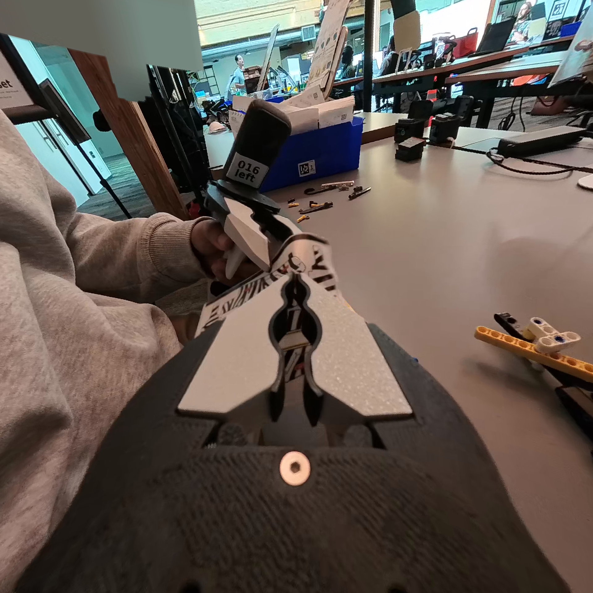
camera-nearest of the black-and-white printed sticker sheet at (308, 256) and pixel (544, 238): the black-and-white printed sticker sheet at (308, 256)
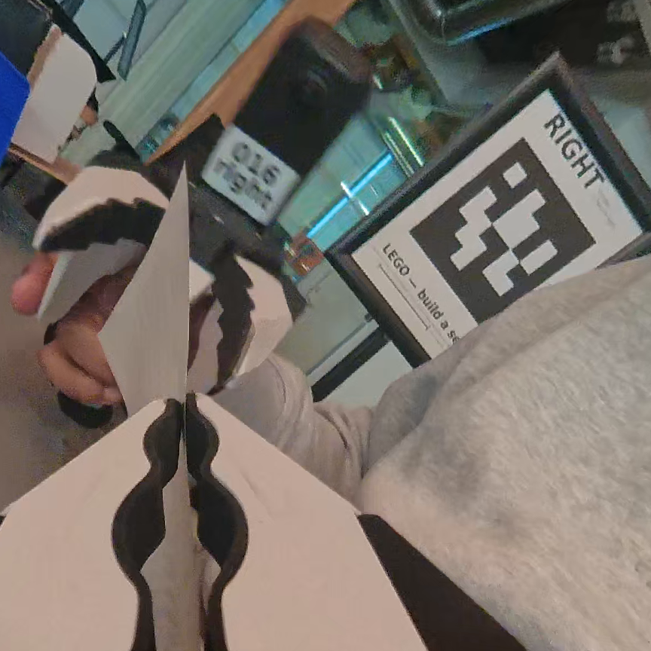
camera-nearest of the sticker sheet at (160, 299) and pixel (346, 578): pixel (346, 578)
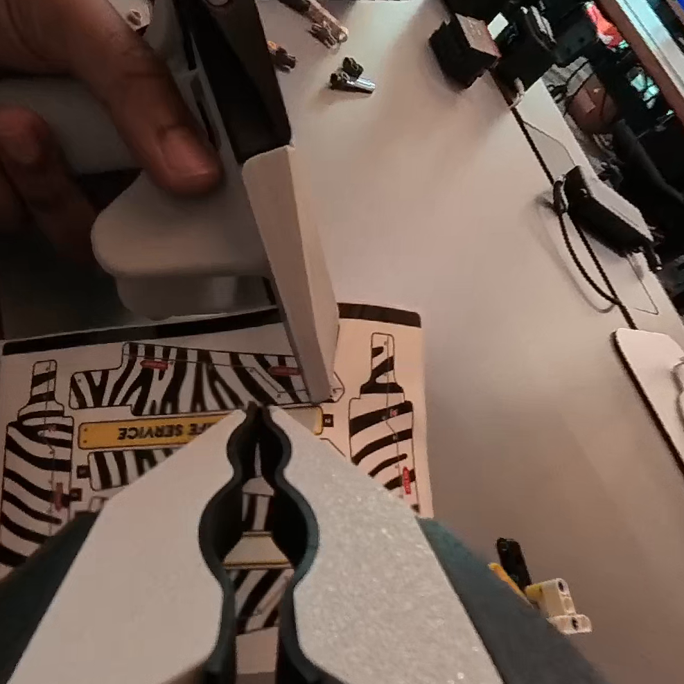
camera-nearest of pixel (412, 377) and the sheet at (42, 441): the sheet at (42, 441)
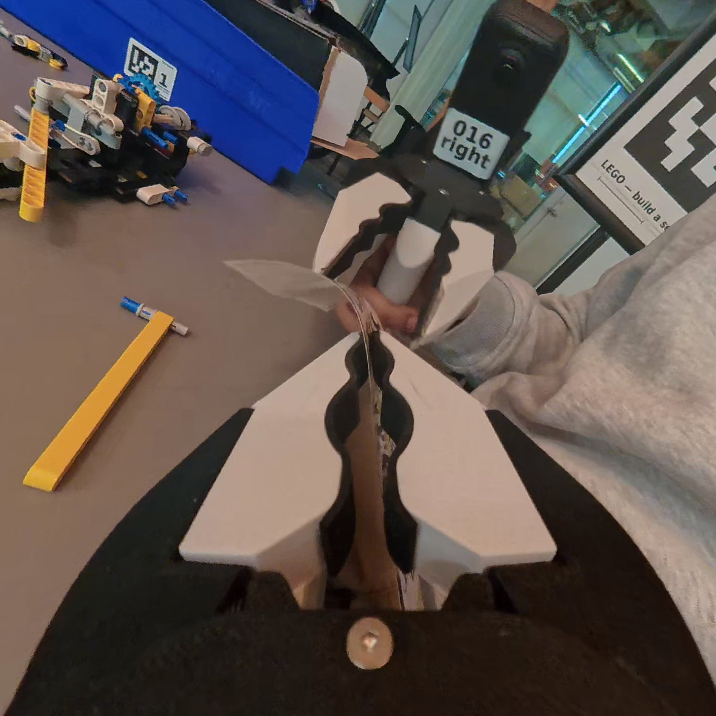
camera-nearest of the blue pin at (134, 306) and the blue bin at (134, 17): the blue pin
